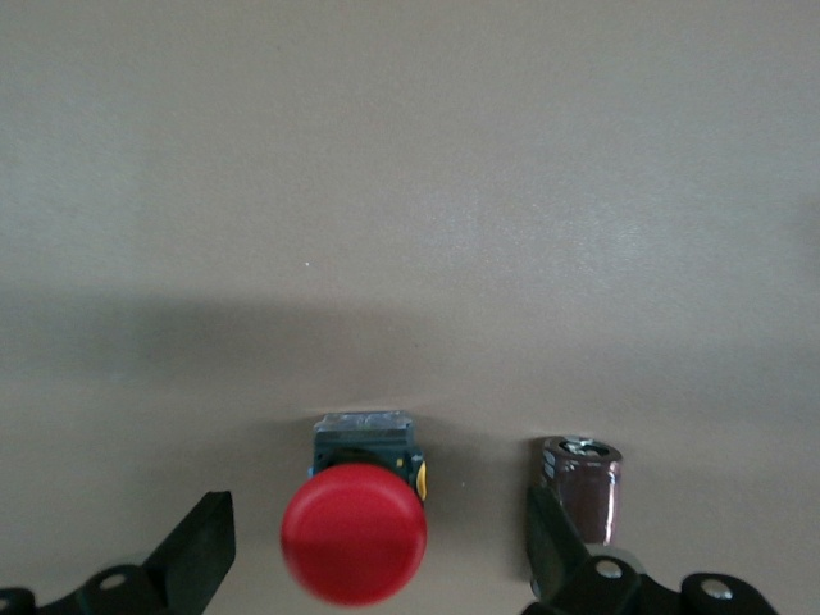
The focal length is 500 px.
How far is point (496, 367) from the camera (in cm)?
20.2
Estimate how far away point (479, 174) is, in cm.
19.7
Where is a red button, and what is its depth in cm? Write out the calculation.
Position in the image: (354, 525)
Endpoints: (303, 585), (406, 483)
Span in pixels = sqrt((406 - 303)^2 + (585 - 483)^2) = 145 px
True span ≈ 3.7 cm
Depth = focal length * true span / span in pixels = 500 * 3.7 / 145 = 12.8 cm
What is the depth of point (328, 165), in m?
0.19
